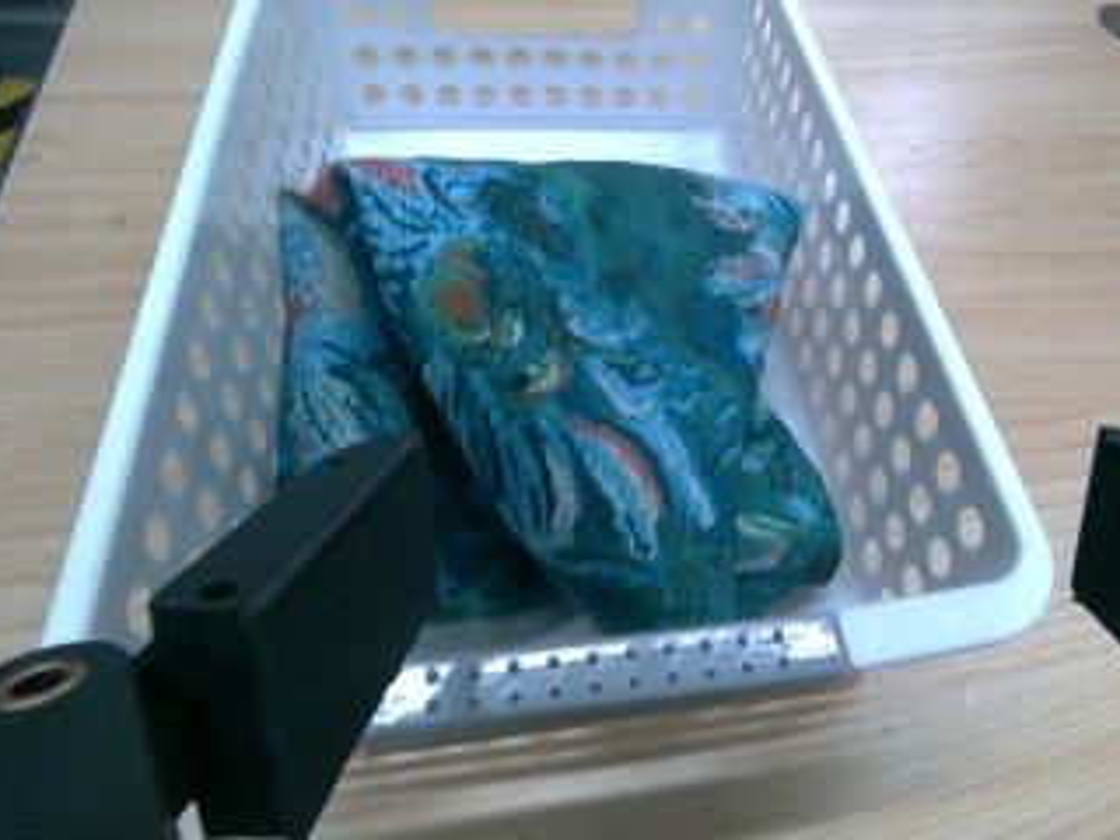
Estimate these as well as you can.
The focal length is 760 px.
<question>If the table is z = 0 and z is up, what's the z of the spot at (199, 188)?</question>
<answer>7.5 cm</answer>
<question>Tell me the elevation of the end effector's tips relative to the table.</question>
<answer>10.4 cm</answer>
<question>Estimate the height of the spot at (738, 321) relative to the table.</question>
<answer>5.6 cm</answer>
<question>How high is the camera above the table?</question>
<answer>20.0 cm</answer>
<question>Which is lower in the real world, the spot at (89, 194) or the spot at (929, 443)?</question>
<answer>the spot at (89, 194)</answer>
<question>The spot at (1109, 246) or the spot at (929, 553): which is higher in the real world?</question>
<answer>the spot at (929, 553)</answer>
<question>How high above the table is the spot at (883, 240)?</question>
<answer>7.4 cm</answer>
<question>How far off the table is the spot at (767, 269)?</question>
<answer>5.3 cm</answer>
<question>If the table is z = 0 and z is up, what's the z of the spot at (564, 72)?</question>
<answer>2.7 cm</answer>
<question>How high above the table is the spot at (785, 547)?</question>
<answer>3.5 cm</answer>
